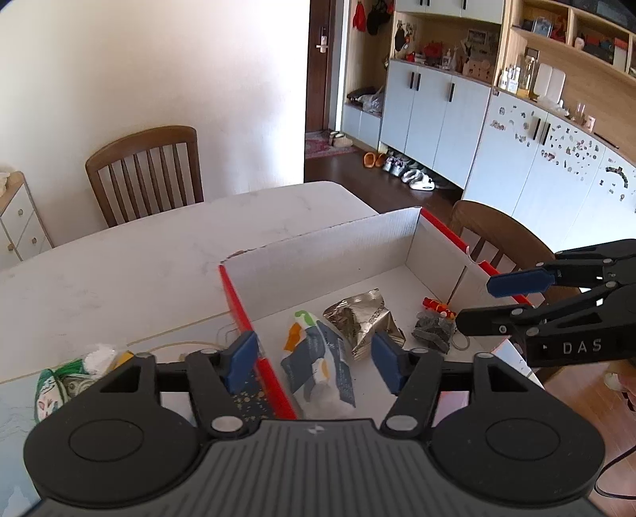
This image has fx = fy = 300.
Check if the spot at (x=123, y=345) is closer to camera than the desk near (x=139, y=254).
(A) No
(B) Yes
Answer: (B)
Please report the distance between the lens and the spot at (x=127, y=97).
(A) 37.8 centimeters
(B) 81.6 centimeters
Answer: (B)
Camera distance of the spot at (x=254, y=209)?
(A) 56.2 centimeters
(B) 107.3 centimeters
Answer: (A)
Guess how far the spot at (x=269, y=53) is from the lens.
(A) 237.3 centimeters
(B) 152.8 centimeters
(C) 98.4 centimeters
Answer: (C)
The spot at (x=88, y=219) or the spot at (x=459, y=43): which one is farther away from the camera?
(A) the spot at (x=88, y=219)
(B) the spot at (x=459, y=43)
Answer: (B)
